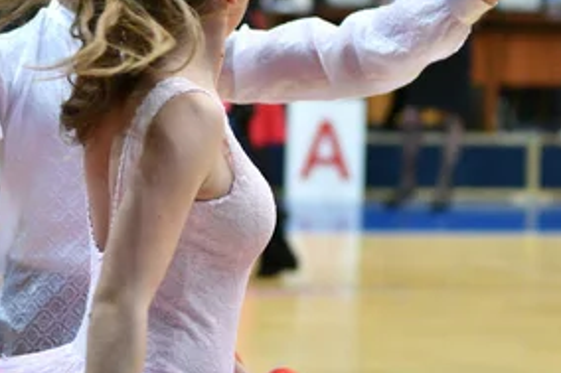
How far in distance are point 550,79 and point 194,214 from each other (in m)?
12.9

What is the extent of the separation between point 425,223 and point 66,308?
979cm

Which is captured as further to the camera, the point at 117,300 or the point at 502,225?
the point at 502,225

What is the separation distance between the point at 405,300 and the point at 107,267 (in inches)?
274

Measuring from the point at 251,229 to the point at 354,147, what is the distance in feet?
39.0

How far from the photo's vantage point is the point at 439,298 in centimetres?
967

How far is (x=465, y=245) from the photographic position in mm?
12082

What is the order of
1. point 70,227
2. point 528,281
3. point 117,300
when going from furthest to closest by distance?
point 528,281 > point 70,227 > point 117,300

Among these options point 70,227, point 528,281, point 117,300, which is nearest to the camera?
point 117,300

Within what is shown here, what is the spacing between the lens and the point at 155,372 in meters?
2.92

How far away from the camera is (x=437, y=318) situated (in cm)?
900

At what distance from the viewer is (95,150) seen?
2.81 m

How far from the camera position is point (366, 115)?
605 inches

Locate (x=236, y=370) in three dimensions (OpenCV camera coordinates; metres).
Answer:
(-0.07, 0.30, 3.33)

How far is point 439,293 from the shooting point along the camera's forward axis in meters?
9.90

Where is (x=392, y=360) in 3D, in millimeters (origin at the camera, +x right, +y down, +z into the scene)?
(414, 647, 7685)

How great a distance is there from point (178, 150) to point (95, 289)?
0.71ft

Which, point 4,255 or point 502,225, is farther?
point 502,225

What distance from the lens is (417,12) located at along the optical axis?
11.5 feet

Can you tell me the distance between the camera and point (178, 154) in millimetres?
2655

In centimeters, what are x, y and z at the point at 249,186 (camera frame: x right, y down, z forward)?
(-4, 0, 288)

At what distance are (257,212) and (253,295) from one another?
6703 millimetres

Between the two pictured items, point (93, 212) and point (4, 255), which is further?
point (4, 255)
